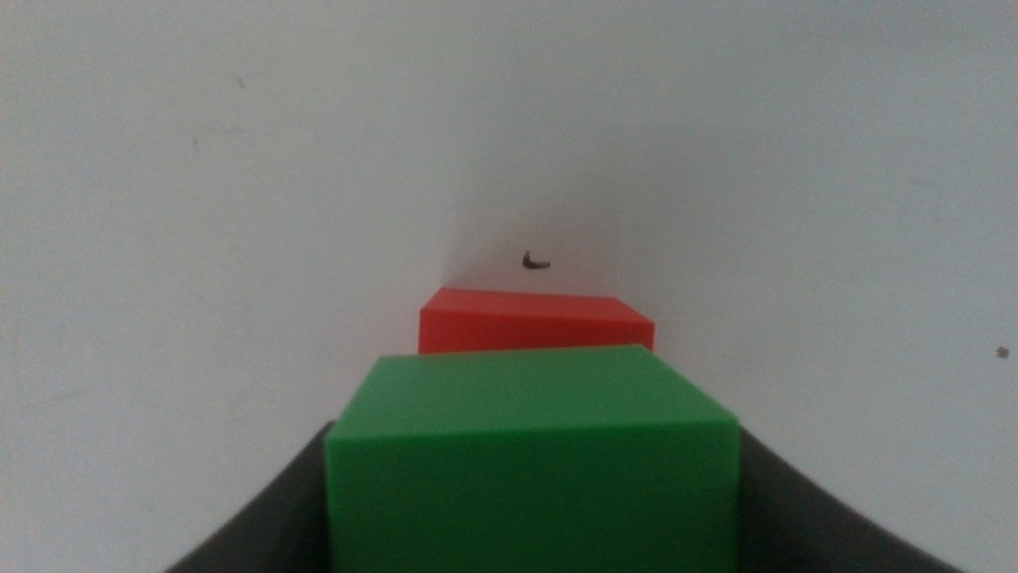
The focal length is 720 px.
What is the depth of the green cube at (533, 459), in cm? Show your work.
Real size ≈ 5.3 cm
Edges: (326, 459), (737, 459)
Size in pixels = 737 − 326 = 411 px
Depth = focal length × real size ÷ size in pixels = 720 × 5.3 ÷ 411 = 9.3 cm
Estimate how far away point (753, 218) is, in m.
0.19
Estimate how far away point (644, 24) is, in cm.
18.9
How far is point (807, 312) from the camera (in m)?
0.20
